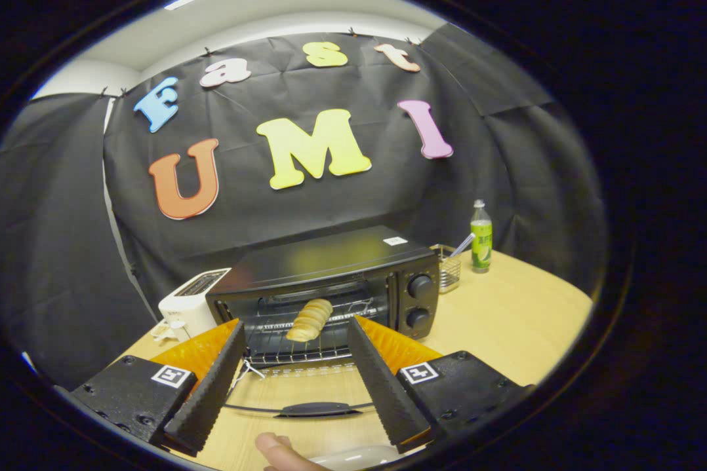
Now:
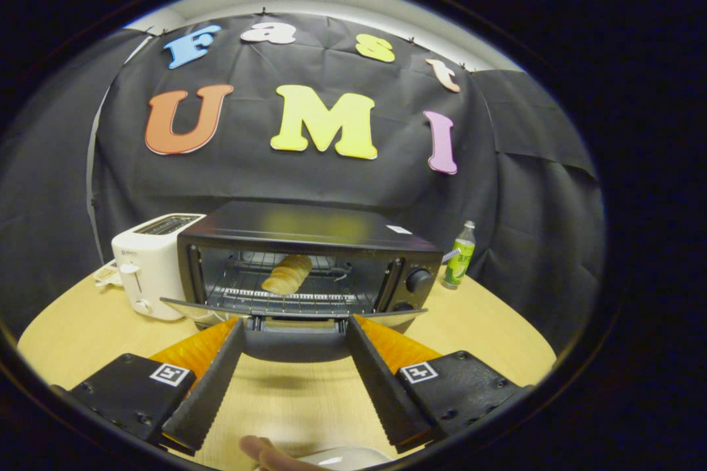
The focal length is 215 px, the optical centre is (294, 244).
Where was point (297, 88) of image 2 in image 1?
[274, 123]
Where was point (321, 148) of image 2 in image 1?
[317, 175]
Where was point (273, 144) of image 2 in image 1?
[273, 185]
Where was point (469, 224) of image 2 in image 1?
[477, 203]
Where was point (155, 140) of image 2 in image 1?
[169, 207]
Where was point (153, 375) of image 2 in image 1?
on the gripper
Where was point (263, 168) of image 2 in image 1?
[271, 210]
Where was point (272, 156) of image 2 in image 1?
[276, 197]
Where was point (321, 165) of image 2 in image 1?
[322, 191]
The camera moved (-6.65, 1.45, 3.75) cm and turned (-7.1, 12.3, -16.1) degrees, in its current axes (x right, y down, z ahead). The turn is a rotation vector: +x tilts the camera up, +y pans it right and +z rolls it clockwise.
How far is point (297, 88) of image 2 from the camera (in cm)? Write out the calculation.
Match in image 1: (274, 123)
Lens distortion: too large to triangulate
Depth by eye ≈ 54.6 cm
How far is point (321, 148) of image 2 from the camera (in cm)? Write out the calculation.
Match in image 1: (317, 175)
Lens distortion: too large to triangulate
Depth by eye ≈ 59.2 cm
